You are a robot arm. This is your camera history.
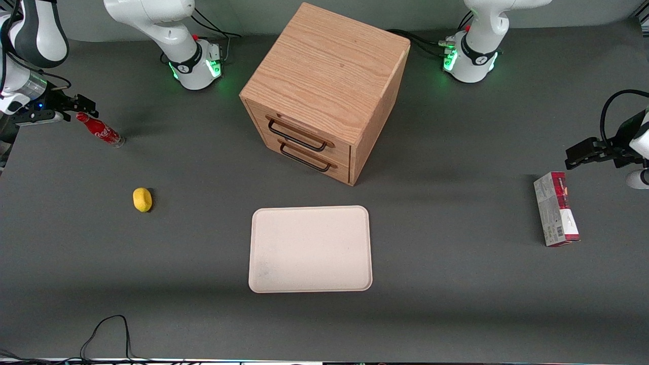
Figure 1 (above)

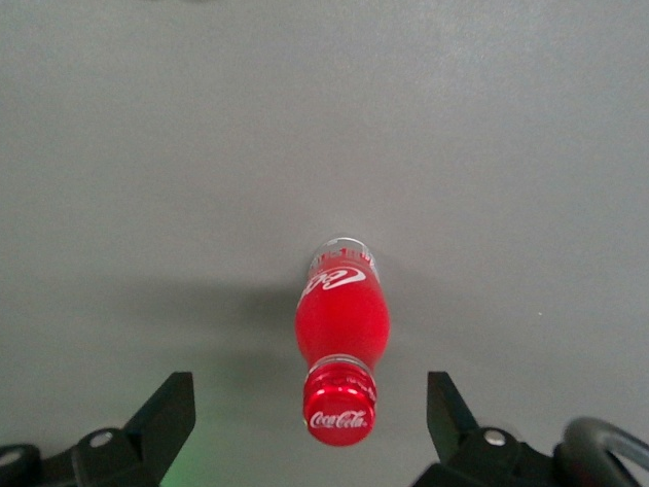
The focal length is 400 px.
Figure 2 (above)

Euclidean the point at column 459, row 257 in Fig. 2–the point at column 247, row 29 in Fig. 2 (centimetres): 23.3
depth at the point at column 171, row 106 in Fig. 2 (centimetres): 29.4
